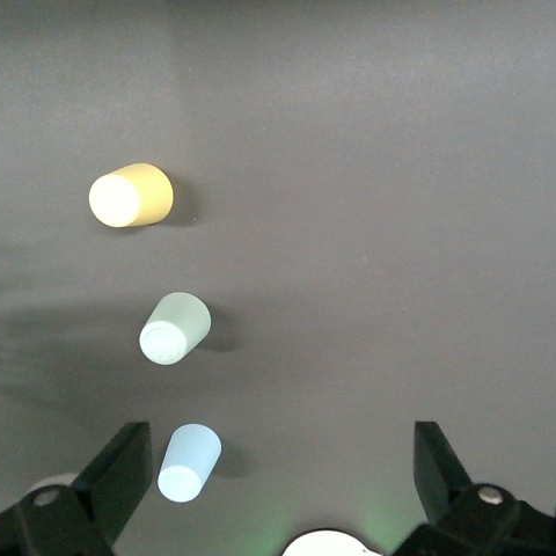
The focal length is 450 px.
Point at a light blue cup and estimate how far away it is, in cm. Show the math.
Position in the image: (188, 461)
Edges: (169, 498), (205, 426)
Size in the image = √((205 − 169)² + (498 − 426)²) = 80 px
Physical size ≈ 10.4 cm
Depth = focal length × physical size / size in the image = 450 × 10.4 / 80 = 58.5 cm
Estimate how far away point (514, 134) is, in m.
0.530
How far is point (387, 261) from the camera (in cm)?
57.6
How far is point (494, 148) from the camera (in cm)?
53.5
